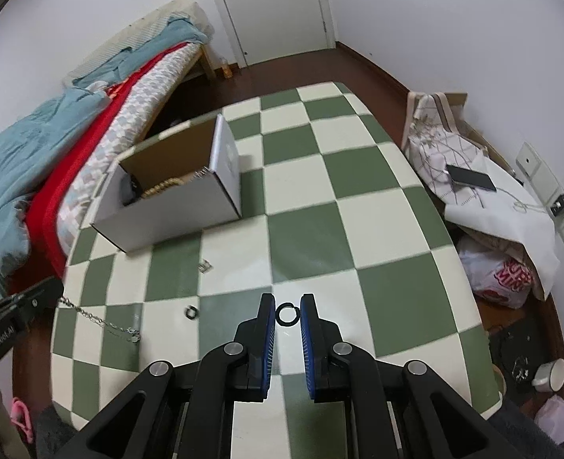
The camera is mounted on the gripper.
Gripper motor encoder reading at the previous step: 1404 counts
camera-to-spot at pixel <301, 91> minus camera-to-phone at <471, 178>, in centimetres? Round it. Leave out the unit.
-8

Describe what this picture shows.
A black gripper points towards a table with a green and white checked top, which holds an open box and a few small items, with a bed to the left and bags on the floor to the right.

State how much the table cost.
Can't tell from the photo.

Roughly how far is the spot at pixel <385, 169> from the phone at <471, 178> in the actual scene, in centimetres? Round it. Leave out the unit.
45

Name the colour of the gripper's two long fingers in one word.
Black

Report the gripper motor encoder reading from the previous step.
The gripper motor encoder reading was 1404 counts.

